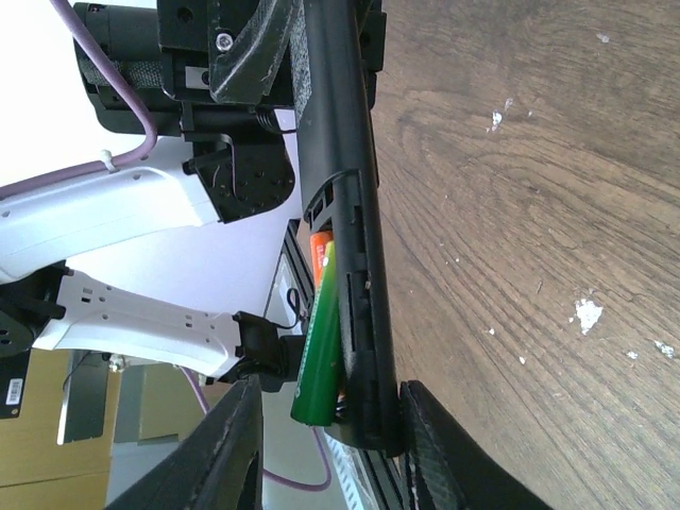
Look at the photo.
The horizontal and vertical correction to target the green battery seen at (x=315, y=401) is 0.7 centimetres to the left and 0.4 centimetres up.
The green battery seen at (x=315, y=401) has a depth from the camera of 9.1 centimetres.
